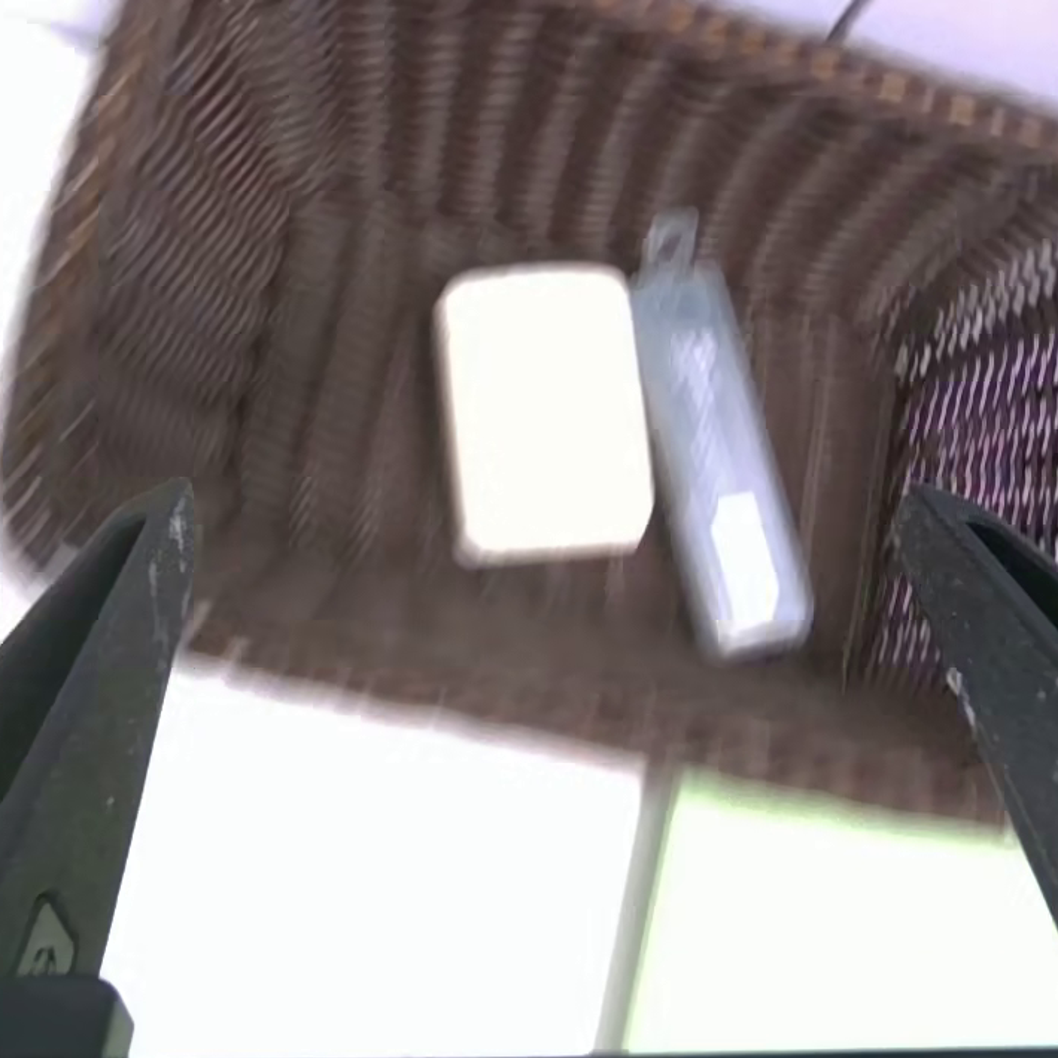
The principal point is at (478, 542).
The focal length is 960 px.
Where would the white soap bar be in the camera's coordinate system (x right, y down, z forward)? Give x, y, z in cm. Answer: (2.3, -3.1, 31.5)
